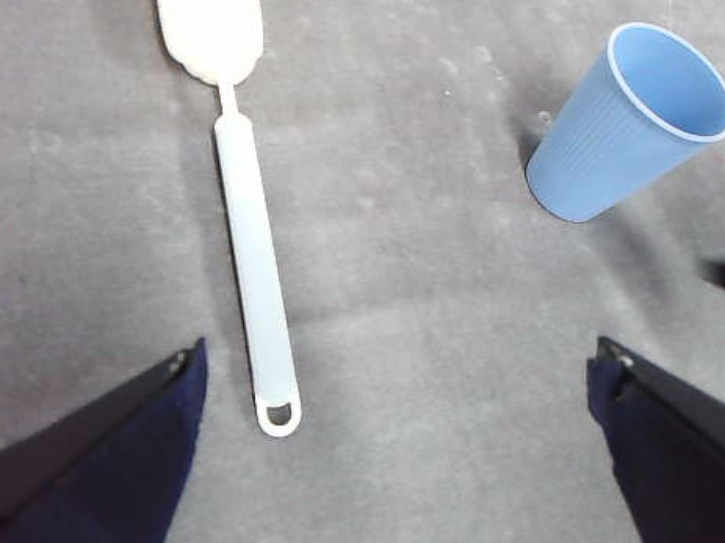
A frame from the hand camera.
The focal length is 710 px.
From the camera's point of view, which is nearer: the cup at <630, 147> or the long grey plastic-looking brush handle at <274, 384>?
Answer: long grey plastic-looking brush handle
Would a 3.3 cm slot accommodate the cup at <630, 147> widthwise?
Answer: no
